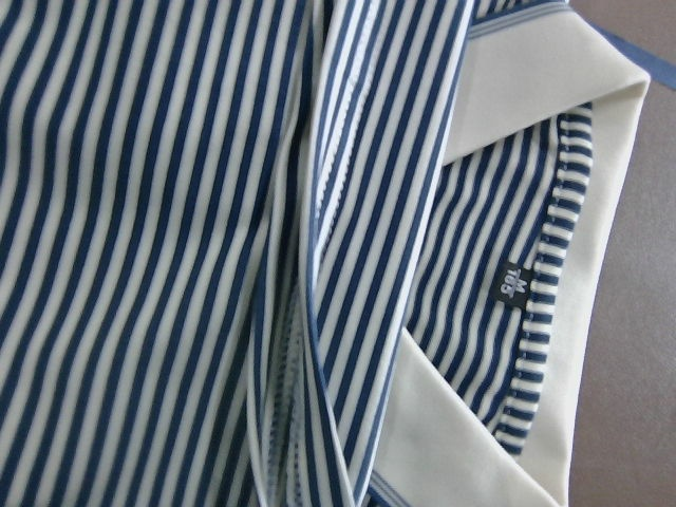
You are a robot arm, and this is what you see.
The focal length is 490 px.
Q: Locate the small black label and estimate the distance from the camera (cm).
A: 510,282, 16.5 centimetres
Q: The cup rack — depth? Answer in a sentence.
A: I don't see the cup rack anywhere in the frame.
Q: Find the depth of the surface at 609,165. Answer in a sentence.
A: Measured from the camera, the surface at 609,165 is 17.4 centimetres away.
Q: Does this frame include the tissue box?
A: No
